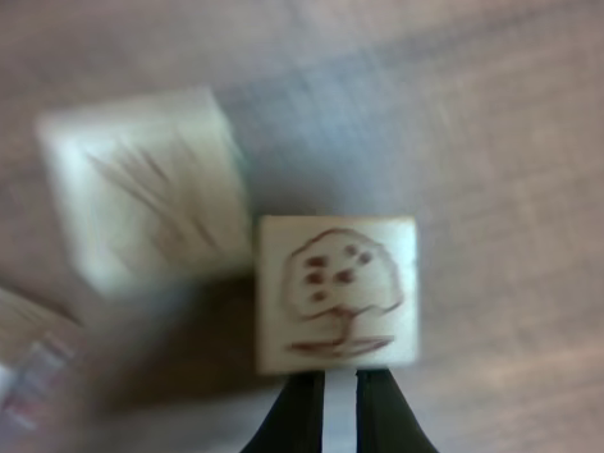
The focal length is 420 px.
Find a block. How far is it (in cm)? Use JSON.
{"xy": [337, 320], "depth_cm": 8.0}
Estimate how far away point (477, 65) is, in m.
0.111
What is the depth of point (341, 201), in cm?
10.9
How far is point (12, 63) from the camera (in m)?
0.096
